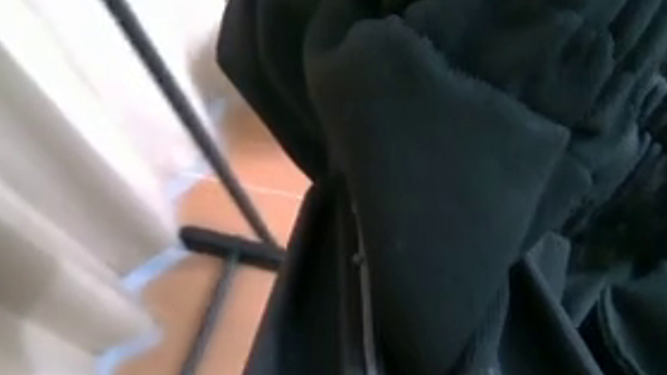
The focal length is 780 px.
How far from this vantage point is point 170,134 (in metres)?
1.393

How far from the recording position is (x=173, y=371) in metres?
1.338

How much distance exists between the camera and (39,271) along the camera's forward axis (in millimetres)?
1082

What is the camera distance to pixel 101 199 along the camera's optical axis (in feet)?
3.997

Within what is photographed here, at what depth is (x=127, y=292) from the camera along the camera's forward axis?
4.457ft

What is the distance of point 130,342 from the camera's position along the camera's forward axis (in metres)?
1.360

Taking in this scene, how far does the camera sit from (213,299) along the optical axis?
4.542 ft

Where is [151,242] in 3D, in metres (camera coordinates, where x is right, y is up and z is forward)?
(-0.325, -0.100, 1.393)

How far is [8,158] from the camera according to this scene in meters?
1.014

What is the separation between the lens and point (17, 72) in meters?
0.972
